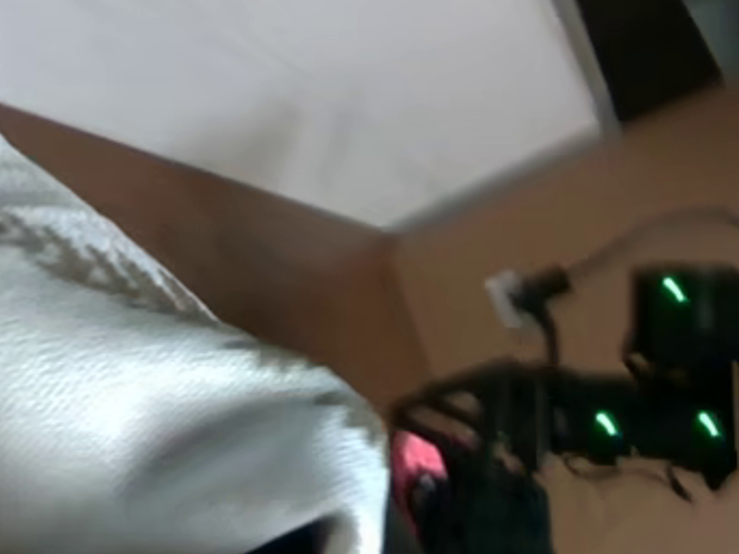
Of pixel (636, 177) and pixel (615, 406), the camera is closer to pixel (615, 406).
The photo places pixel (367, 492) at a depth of 71 mm.
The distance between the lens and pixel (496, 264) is 1033 mm.
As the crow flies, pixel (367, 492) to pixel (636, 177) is 979 mm.
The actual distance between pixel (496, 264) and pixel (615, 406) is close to 588 mm.
